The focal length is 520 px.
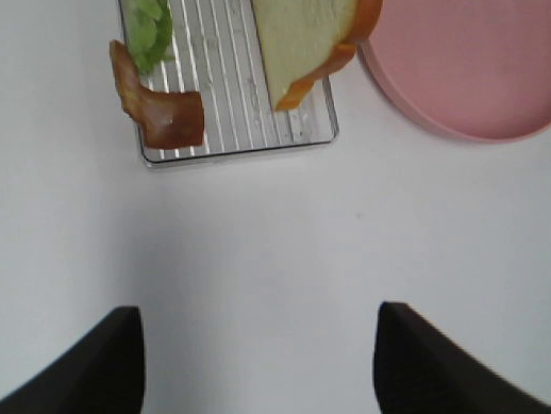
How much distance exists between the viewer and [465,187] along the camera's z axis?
1.418 feet

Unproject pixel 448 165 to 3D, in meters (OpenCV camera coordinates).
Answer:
(0.140, -0.034, 0.431)

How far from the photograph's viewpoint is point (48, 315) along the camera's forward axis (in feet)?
1.093

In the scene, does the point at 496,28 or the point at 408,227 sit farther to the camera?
the point at 496,28

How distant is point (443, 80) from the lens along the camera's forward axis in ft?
1.434

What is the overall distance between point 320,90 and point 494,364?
0.251 metres

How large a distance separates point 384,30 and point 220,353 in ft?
0.924

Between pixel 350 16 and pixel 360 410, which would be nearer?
pixel 350 16

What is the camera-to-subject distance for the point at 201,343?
0.357 metres

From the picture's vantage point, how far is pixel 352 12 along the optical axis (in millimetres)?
289

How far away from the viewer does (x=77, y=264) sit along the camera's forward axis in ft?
1.123

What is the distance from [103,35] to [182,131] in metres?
0.089

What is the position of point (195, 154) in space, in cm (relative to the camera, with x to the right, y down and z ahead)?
(-5.8, -3.8, 37.5)

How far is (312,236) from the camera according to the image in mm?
390

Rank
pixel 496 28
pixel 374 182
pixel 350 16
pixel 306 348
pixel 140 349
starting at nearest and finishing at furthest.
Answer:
pixel 140 349
pixel 350 16
pixel 306 348
pixel 374 182
pixel 496 28

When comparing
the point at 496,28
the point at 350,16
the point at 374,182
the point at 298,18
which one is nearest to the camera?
the point at 350,16

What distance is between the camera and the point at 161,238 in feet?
1.180

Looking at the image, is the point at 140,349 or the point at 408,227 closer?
the point at 140,349

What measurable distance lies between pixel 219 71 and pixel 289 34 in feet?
0.210

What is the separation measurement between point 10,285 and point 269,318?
0.172 meters

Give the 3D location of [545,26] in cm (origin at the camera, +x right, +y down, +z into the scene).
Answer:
(23.3, -15.7, 46.6)

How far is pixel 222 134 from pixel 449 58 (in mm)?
205

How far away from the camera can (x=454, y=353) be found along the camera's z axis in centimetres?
9.5
